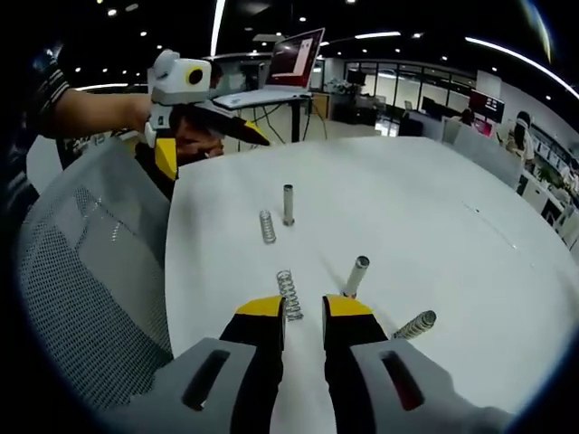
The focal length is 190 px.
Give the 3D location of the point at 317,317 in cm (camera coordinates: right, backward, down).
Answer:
(2.0, -16.3, 9.8)

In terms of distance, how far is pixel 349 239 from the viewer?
247 mm

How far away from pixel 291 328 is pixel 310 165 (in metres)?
0.355

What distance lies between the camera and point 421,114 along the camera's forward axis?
3.221 metres

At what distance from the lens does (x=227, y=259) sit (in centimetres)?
21.6

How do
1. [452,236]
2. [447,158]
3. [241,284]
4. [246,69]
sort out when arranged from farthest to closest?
[246,69] → [447,158] → [452,236] → [241,284]

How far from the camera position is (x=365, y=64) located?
4.104 m

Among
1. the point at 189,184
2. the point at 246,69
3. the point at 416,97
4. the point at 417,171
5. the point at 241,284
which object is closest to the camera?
the point at 241,284

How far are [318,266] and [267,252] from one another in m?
0.064

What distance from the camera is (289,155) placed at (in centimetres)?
48.2

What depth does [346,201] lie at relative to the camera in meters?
0.319

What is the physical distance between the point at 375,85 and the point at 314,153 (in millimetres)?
5559

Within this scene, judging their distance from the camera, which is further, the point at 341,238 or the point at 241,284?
the point at 341,238

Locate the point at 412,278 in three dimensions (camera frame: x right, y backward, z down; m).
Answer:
(0.140, -0.192, 0.076)

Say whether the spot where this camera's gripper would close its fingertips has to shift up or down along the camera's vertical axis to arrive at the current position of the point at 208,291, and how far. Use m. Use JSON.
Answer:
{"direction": "down", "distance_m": 0.021}

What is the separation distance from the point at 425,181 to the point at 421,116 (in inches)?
170.09

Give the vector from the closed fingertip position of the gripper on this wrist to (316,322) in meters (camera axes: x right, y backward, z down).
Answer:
(0.014, -0.033, 0.039)

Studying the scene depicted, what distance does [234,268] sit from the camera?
0.206 m

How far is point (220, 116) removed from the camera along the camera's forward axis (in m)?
0.231

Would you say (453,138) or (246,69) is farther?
(246,69)

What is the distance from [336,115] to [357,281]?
5.001 m

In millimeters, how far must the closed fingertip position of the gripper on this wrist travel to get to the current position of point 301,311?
53

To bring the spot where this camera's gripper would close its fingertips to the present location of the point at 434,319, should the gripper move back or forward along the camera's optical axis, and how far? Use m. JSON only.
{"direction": "back", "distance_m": 0.028}

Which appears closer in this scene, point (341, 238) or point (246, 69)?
point (341, 238)

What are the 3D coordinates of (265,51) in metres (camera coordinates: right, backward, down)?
(-0.880, -3.929, -4.620)

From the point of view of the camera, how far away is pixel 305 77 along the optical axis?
0.485 meters

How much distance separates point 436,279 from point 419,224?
11.0 cm
